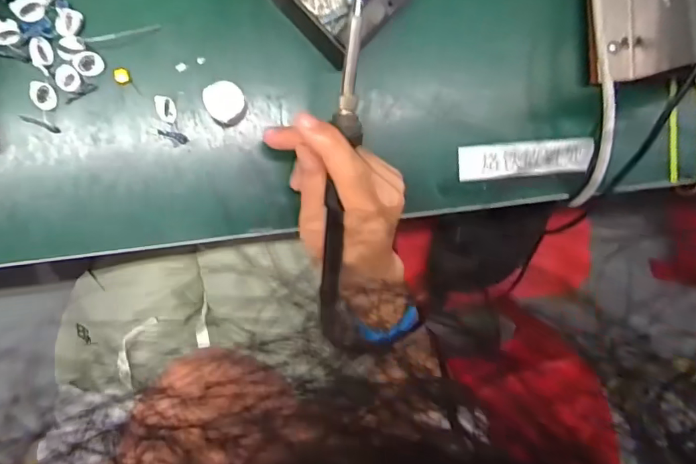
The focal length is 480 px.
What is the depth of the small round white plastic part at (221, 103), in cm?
34.7
